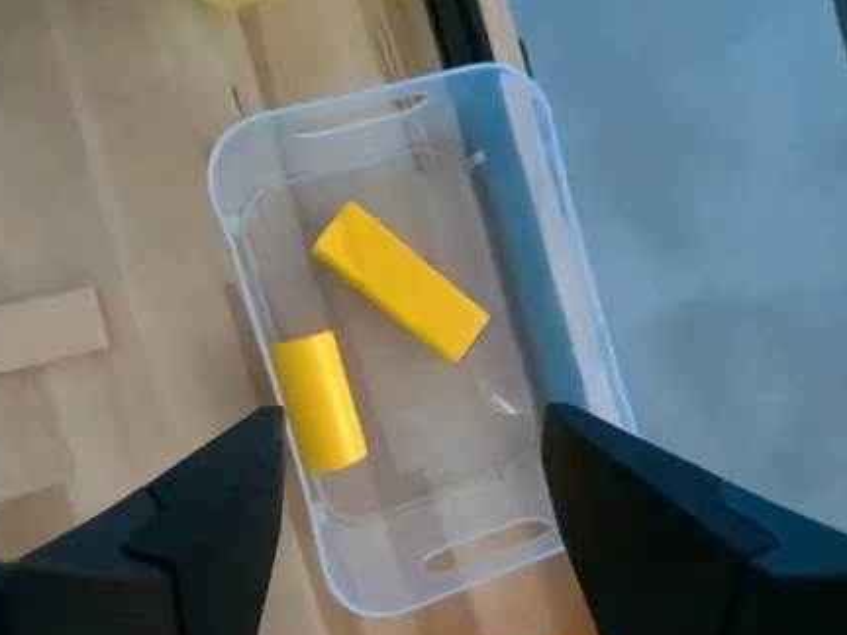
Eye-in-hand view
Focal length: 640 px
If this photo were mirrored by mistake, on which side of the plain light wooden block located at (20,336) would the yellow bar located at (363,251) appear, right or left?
Left.
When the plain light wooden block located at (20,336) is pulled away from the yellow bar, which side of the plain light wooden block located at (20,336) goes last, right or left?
Right.
